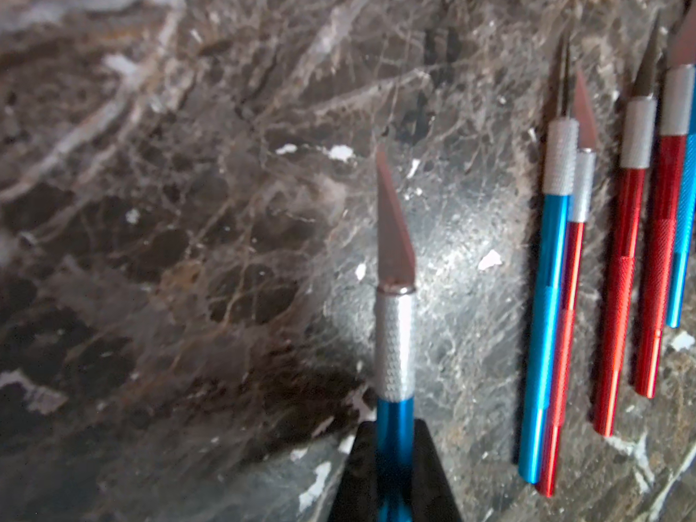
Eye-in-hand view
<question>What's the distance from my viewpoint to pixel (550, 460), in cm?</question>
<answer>12.4 centimeters</answer>
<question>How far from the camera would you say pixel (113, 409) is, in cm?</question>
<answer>9.1 centimeters</answer>
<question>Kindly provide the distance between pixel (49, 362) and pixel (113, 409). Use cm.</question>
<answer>1.6 centimeters</answer>
